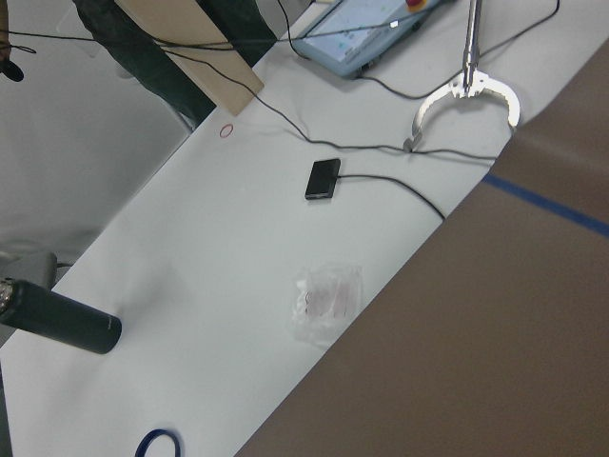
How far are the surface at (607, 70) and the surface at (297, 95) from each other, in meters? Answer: 0.531
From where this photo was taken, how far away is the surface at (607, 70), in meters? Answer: 0.420
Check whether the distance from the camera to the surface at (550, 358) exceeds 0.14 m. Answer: yes
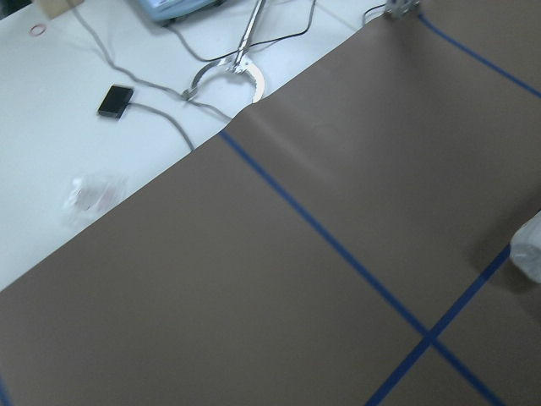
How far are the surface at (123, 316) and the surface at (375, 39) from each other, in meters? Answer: 0.582
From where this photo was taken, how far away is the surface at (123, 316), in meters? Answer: 0.480
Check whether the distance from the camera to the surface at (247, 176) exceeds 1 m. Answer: no
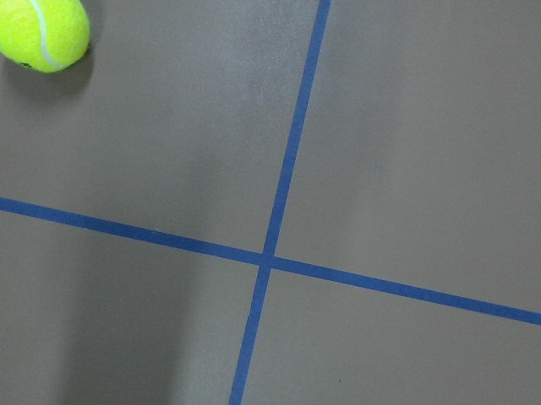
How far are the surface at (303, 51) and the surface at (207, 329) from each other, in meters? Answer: 0.252
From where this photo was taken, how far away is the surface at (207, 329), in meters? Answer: 0.320
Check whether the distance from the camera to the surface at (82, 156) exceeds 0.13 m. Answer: yes
